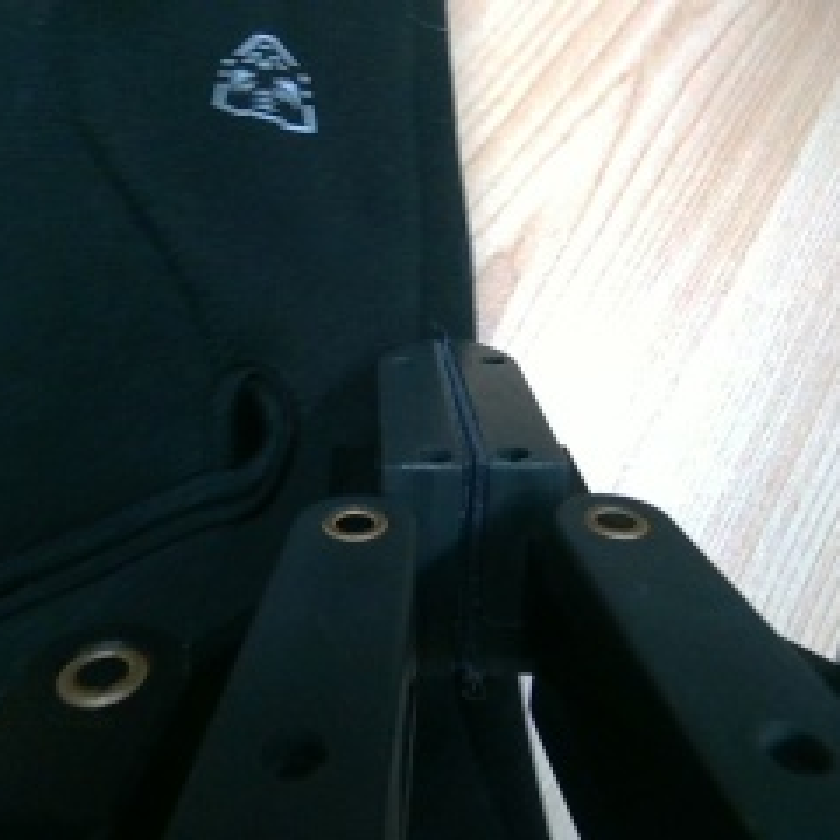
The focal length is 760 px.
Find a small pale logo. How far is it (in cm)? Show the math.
Location: (264, 85)
Endpoints: (218, 65), (312, 92)
Size in the image = √((312 − 218)² + (92 − 65)²) = 98 px
Real size ≈ 1.5 cm
Distance = focal length × real size ÷ size in the image = 760 × 1.5 ÷ 98 = 11.6 cm
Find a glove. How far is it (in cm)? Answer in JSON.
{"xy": [33, 316], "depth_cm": 10.1}
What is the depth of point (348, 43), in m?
0.128
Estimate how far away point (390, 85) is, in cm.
12.7
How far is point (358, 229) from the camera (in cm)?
11.7
